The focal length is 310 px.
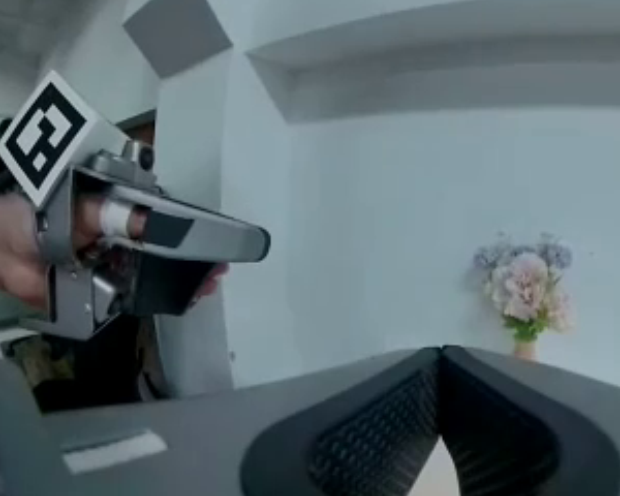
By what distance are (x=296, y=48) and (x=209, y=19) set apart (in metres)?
0.228

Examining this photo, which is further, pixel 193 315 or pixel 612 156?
pixel 193 315

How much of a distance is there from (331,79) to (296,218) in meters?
0.382

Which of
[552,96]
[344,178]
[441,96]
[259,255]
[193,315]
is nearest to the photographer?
[259,255]

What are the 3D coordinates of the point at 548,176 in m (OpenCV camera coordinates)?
(0.439, -0.129, 0.457)

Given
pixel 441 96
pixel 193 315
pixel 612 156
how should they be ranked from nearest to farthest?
pixel 612 156 → pixel 441 96 → pixel 193 315

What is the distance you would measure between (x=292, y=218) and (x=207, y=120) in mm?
332

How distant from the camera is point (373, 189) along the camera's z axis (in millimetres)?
721

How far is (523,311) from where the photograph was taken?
38.5cm

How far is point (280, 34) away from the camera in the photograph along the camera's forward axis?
0.650m

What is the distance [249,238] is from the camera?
22.4 cm

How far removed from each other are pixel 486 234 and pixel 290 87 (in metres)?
0.671

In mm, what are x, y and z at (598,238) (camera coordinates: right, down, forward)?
(517, 2, 409)

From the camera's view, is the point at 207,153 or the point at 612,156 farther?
the point at 207,153

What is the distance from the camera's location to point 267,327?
920mm

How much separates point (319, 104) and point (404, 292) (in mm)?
531

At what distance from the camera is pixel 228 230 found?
21.6 cm

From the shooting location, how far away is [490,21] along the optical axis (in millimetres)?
420

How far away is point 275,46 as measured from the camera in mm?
687

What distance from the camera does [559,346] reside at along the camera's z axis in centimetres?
48.8

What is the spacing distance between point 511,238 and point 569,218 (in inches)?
4.87

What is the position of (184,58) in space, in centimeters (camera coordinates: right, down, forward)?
(-39.6, -51.0, 85.1)
